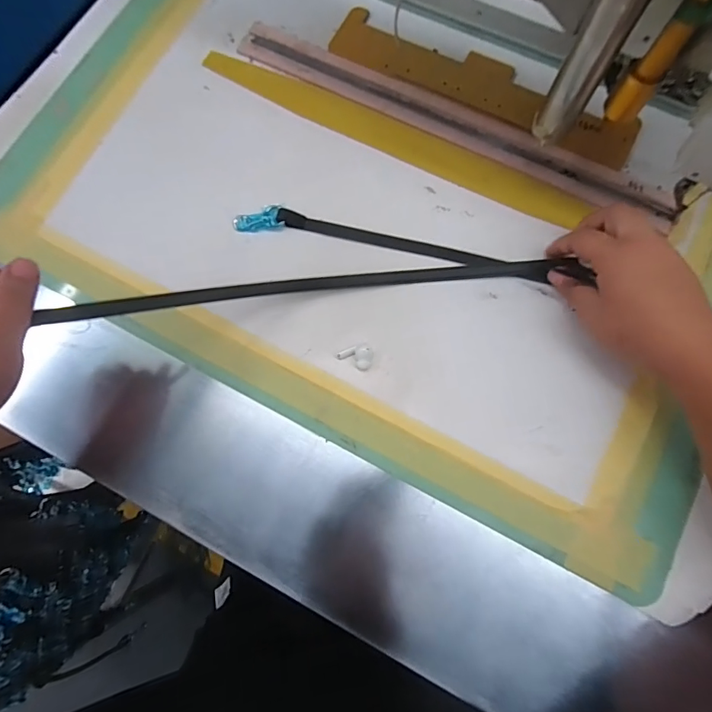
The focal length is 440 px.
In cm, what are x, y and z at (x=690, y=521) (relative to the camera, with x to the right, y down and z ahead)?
(26.6, 13.2, 34.6)

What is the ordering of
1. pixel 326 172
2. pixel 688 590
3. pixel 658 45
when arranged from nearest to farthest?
1. pixel 658 45
2. pixel 688 590
3. pixel 326 172

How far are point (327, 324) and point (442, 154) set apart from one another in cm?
20.6

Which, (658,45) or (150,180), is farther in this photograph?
(150,180)

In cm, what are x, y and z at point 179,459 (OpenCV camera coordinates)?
(-15.0, 8.8, 37.0)

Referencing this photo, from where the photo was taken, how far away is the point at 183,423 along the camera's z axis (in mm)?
378

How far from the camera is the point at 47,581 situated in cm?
56.0

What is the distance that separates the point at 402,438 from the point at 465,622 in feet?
0.49

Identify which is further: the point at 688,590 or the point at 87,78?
the point at 87,78

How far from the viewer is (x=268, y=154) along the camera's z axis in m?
0.44

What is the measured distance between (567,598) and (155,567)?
2.840ft

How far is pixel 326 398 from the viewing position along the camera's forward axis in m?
0.38

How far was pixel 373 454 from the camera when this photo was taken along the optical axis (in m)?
0.36

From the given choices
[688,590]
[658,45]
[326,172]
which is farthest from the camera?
[326,172]

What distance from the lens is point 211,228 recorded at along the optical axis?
424mm

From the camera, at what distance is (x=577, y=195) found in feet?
1.34

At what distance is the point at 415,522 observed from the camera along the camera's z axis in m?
0.35

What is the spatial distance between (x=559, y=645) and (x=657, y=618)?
7.5 centimetres

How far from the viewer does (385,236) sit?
1.353 feet

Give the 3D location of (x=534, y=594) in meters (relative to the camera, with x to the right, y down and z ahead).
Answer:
(0.139, 0.187, 0.341)

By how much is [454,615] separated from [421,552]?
52mm

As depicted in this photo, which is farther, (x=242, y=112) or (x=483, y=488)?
(x=242, y=112)

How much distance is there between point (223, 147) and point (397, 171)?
0.18 meters
